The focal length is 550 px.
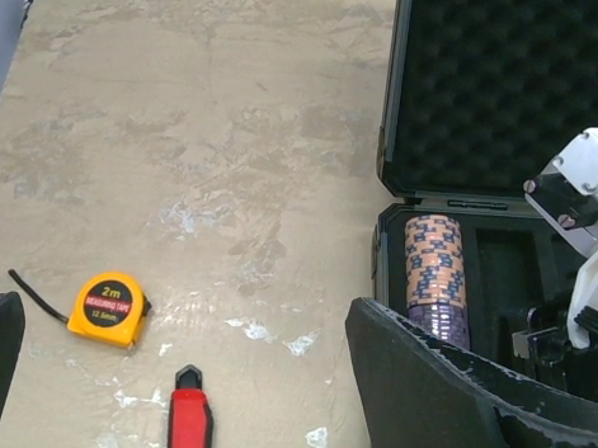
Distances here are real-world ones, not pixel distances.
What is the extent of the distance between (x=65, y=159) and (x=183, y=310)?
0.659ft

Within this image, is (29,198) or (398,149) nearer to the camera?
(398,149)

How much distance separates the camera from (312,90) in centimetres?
55.9

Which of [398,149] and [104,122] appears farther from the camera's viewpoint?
[104,122]

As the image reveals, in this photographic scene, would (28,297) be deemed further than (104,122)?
No

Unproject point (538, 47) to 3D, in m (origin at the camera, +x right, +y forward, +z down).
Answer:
(0.171, 0.425, -0.128)

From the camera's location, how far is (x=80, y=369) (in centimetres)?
41.6

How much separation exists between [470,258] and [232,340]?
0.19 meters

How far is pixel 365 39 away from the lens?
59.4 cm

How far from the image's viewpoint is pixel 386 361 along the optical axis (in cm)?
12.1

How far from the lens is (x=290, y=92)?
0.56 metres

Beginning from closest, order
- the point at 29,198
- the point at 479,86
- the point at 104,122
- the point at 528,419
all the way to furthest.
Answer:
the point at 528,419 < the point at 479,86 < the point at 29,198 < the point at 104,122

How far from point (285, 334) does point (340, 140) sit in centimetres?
19.7

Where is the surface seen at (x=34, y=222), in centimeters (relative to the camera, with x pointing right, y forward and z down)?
(-24.4, 47.5, -0.1)

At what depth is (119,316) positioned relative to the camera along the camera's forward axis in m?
0.42

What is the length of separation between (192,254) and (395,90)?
211mm

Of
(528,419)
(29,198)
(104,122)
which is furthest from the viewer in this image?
(104,122)

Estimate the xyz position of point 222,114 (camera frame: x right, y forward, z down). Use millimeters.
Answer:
(-77, 542, -109)

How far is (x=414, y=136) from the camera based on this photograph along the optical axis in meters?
0.44

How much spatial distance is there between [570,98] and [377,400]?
15.10 inches

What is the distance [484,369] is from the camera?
9.9cm

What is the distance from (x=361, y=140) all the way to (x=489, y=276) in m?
0.17

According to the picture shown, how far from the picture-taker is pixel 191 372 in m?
0.41
